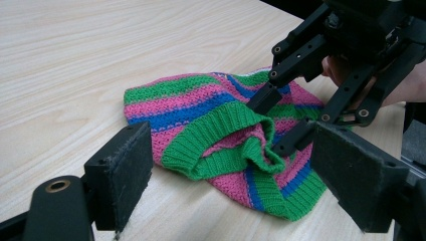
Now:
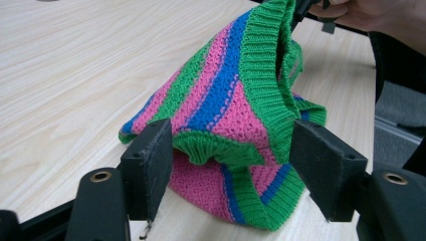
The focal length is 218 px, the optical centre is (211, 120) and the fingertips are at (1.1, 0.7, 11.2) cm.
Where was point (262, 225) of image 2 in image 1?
[280, 212]
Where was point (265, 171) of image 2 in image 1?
[286, 168]
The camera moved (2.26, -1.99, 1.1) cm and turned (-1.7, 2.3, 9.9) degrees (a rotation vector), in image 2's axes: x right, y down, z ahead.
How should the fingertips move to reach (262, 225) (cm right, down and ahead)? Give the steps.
In image 1: (280, 212)
Lens distortion: small
With the camera's turn undone = (280, 212) rotated by (1.7, -2.3, -9.9) degrees = (284, 191)
Disparity in y = 191 - 225 = -34 px
Pixels from centre = 191 - 120 = 71 px
Depth = (focal length * move down - pixels from centre * move ahead) / disparity = (218 * (-1.99) - 71 * 1.1) / (-34) = (-433.82 - 78.1) / (-34) = -511.92 / (-34) = 15.1 cm
Right of the camera = (x - centre x) * depth / focal length = (262 - 211) * 15.1 / 218 = 3.5 cm
Down from the camera = (y - centre y) * depth / focal length = (225 - 120) * 15.1 / 218 = 7.3 cm
From the fingertips = (right, down, depth) - fingertips = (3.5, 7.3, 15.1) - (1.1, 0.7, 11.2) = (2.4, 6.6, 3.9) cm
Between the fingers? no
